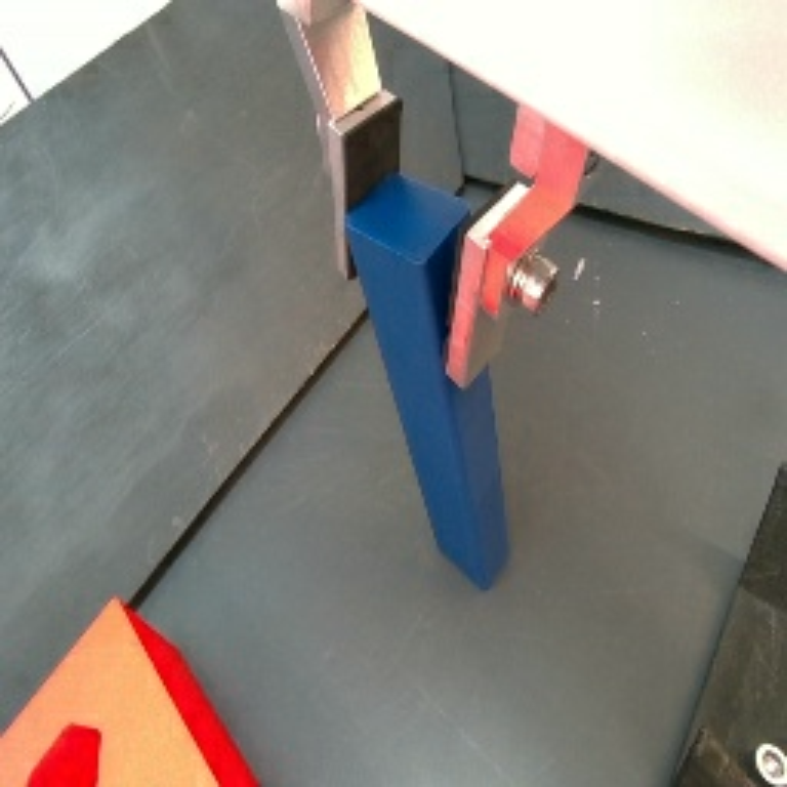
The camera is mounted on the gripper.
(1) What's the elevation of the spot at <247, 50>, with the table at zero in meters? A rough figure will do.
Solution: Roughly 0.13 meters.
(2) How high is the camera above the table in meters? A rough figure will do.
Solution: Roughly 0.22 meters.
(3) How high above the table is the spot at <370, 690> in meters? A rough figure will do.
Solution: Roughly 0.00 meters.
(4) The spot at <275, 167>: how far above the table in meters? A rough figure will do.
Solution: Roughly 0.08 meters.
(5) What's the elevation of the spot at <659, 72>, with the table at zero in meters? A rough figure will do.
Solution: Roughly 0.18 meters.
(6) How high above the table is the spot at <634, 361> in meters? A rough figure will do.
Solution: Roughly 0.00 meters.
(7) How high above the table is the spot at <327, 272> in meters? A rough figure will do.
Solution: Roughly 0.03 meters.
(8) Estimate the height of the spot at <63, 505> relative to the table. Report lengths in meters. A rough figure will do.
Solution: Roughly 0.05 meters.
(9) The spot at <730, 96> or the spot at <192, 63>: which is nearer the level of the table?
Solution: The spot at <192, 63>.
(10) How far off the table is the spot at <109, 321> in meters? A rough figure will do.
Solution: Roughly 0.08 meters.
